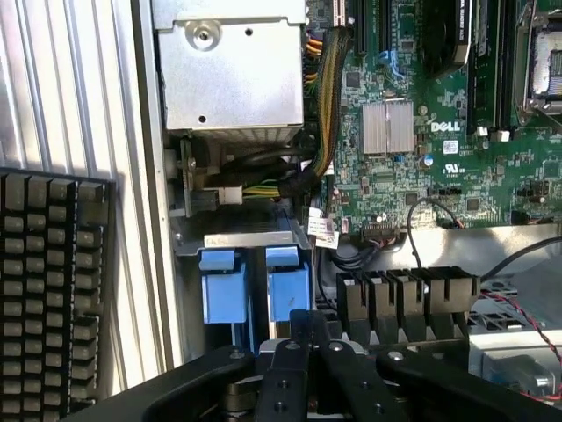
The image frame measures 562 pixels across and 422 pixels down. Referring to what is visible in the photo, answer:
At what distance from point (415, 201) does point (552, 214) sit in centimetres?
13.4

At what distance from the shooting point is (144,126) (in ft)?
0.503

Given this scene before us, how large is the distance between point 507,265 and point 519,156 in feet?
0.341

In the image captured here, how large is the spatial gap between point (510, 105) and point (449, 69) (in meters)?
0.097

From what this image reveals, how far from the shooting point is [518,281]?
296mm

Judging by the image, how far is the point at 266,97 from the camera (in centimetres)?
15.6

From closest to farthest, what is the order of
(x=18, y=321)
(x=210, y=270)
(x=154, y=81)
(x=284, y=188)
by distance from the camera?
(x=154, y=81), (x=210, y=270), (x=284, y=188), (x=18, y=321)

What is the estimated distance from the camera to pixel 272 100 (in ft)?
0.514

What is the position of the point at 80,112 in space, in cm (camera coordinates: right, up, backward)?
(-18.6, 9.5, -31.7)

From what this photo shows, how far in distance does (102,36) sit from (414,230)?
1.107 feet

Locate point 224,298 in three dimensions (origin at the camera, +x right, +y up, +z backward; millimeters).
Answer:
(-29, -43, -179)

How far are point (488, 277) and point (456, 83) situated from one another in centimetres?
17.4

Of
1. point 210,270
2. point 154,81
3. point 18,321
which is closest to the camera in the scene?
point 154,81

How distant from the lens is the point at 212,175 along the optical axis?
0.731 feet

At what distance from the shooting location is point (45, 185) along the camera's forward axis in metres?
0.289

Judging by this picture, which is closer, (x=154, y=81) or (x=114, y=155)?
(x=154, y=81)

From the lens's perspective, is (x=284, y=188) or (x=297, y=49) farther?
(x=284, y=188)

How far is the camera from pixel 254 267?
0.652 feet

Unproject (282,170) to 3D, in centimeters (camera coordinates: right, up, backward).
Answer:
(0.1, 3.2, -24.7)

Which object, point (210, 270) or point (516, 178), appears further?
point (516, 178)

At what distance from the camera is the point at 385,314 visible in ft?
0.822

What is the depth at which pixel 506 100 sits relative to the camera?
0.298m

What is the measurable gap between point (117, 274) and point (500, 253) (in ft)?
1.242
